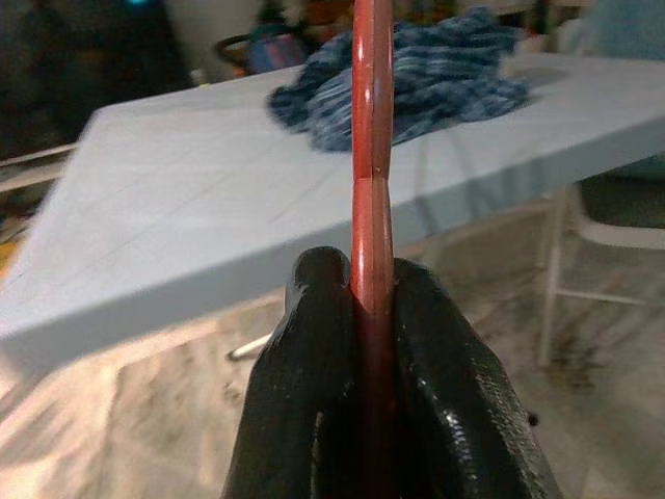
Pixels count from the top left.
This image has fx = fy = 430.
* **the surface at x=647, y=458 distance to camera:** 843 mm
* **direct distance the surface at x=453, y=35–the surface at x=647, y=458:** 900 mm
* **3D distance between the surface at x=133, y=290 and the surface at x=165, y=454:** 854 mm
* **depth at the surface at x=56, y=366:** 282 mm
* **farther target (the surface at x=165, y=454, the surface at x=284, y=204):** the surface at x=165, y=454
* **nearer to lens (the surface at x=221, y=215 / the surface at x=453, y=35):** the surface at x=221, y=215
* **the surface at x=133, y=290 range from camera:** 296 mm
